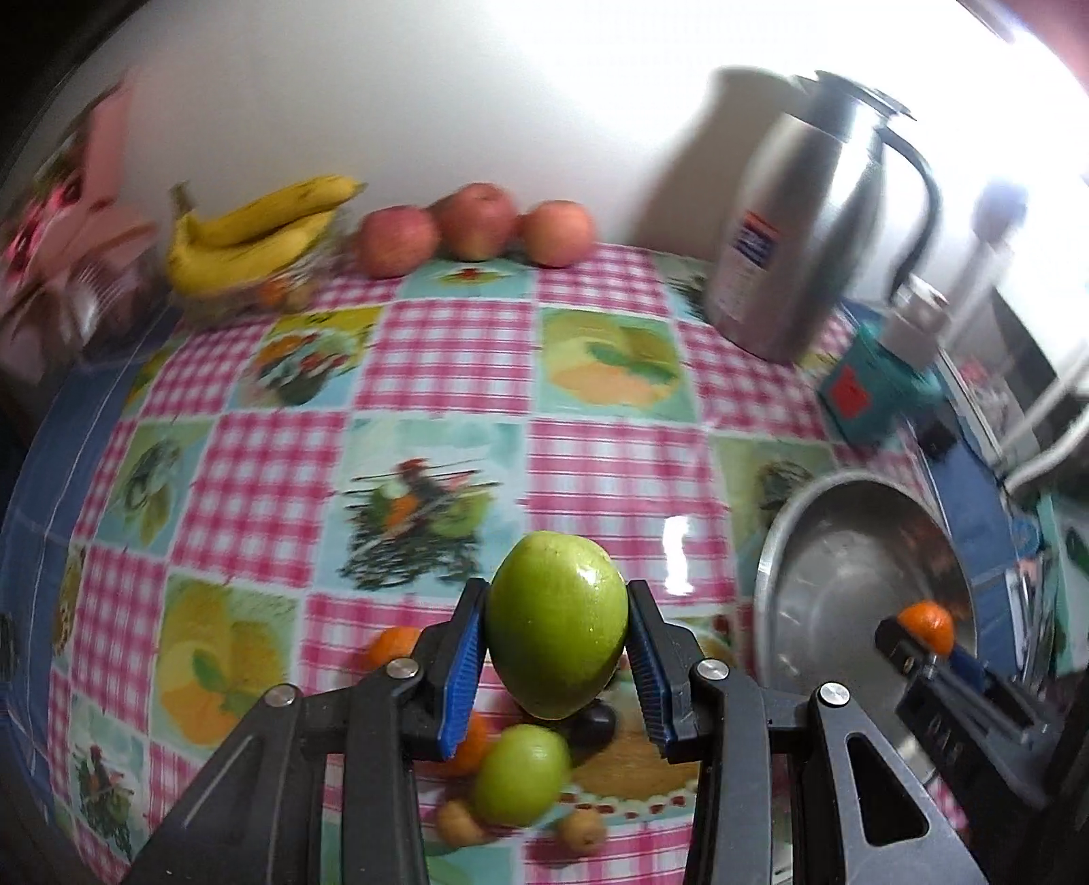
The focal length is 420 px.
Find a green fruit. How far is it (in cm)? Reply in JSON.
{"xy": [555, 623], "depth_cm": 8.9}
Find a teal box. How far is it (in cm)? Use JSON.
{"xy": [872, 392], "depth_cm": 24.6}
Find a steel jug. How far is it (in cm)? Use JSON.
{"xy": [810, 225], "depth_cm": 22.1}
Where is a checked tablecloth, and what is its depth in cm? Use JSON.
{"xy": [450, 355], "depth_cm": 28.3}
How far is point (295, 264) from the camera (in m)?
0.263
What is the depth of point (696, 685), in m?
0.070
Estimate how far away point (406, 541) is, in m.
0.218
